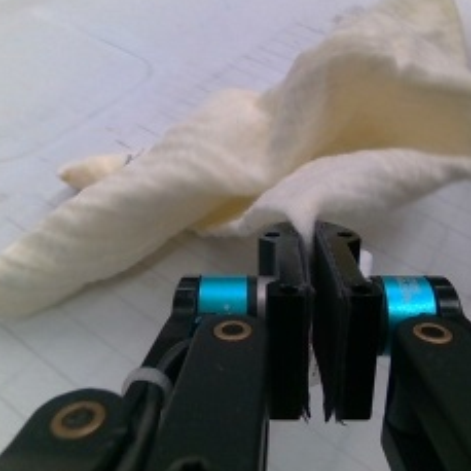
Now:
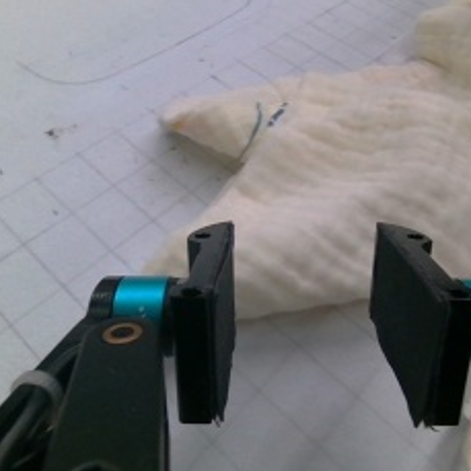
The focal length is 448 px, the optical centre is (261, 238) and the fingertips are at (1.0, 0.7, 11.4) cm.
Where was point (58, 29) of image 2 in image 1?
out of view
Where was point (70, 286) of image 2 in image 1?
[9, 325]
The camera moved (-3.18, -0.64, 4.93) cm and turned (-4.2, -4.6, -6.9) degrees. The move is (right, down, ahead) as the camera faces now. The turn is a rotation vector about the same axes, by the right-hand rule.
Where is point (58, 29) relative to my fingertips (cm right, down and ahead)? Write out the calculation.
Same point in image 1: out of view, so can't triangulate
Estimated depth ≈ 23.5 cm
Right of the camera ≈ -10.8 cm
Down from the camera ≈ -11.1 cm
From the fingertips = (right, down, depth) − fingertips = (-10.8, -11.1, 23.5) − (1.0, 0.7, 11.4) = (-11.8, -11.8, 12.1) cm
Between the fingers? no
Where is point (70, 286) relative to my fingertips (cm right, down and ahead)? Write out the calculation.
Same point in image 1: (9, 325)
Lens distortion: small
Corrected for the turn = (9, 325) rotated by (4.2, 4.6, 6.9) degrees = (50, 261)
Disparity in y = 261 − 286 = -25 px
Pixels from centre = 261 − 238 = 23 px
Depth = (focal length × move down − pixels from centre × move ahead) ÷ disparity = (448 × (-0.64) − 23 × 4.93) ÷ (-25) = (-286.72 − 113.39) ÷ (-25) = -400.11 ÷ (-25) = 16.0 cm
Right of the camera = (x − centre x) × depth ÷ focal length = (70 − 261) × 16.0 ÷ 448 = -6.8 cm
Down from the camera = (y − centre y) × depth ÷ focal length = (286 − 238) × 16.0 ÷ 448 = 1.7 cm
From the fingertips = (right, down, depth) − fingertips = (-6.8, 1.7, 16.0) − (1.0, 0.7, 11.4) = (-7.8, 1.0, 4.6) cm
Between the fingers? no
